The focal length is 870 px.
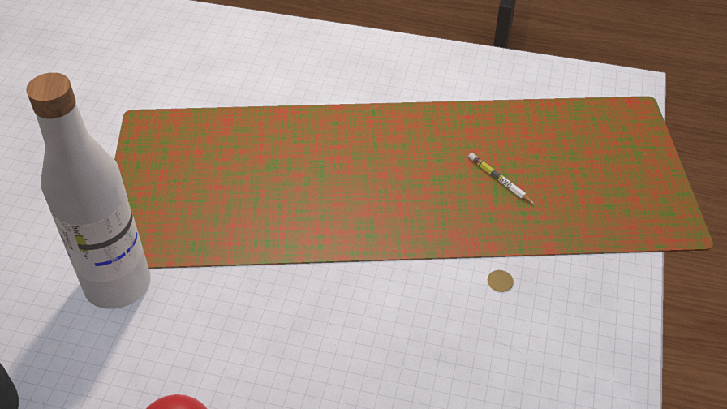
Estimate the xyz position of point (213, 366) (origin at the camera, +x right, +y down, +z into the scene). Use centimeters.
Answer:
(-12.6, 13.6, 72.6)

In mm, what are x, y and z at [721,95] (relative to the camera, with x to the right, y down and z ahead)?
(979, -298, 2365)

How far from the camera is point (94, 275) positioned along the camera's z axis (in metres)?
0.72

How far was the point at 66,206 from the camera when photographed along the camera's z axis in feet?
2.16

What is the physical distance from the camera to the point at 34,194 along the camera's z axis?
851 mm

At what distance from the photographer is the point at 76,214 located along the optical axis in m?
0.66

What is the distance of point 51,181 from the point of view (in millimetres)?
650

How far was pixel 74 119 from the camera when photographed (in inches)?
24.46

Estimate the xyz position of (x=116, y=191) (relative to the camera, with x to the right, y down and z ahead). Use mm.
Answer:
(-193, -10, 675)

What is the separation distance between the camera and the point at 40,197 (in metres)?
0.85

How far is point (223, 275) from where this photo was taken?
788 millimetres

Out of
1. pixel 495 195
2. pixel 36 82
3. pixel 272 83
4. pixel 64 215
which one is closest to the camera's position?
pixel 36 82

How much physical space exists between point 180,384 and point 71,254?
13.9 cm

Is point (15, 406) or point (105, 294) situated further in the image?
point (105, 294)

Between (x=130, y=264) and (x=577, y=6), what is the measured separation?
217.6cm

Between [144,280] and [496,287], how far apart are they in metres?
0.31

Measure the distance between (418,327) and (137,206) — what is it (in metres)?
0.30

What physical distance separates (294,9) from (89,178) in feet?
6.68

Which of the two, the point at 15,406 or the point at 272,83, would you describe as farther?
the point at 272,83

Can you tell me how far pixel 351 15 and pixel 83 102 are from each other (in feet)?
5.68

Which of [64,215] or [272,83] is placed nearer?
[64,215]

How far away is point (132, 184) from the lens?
858mm

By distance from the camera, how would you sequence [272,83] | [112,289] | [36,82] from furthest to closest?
[272,83]
[112,289]
[36,82]
